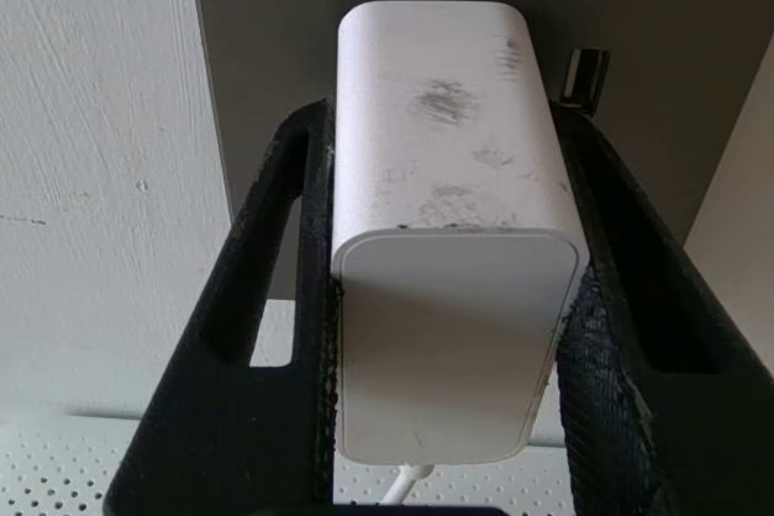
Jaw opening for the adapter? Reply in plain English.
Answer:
I'd put it at 2.9 cm.
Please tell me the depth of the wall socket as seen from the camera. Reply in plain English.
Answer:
About 11.8 cm from the camera.
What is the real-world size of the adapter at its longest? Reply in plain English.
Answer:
close to 7.0 cm
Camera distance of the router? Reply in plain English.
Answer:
20.5 cm or so.
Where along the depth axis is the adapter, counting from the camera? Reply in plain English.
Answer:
About 9.1 cm from the camera.
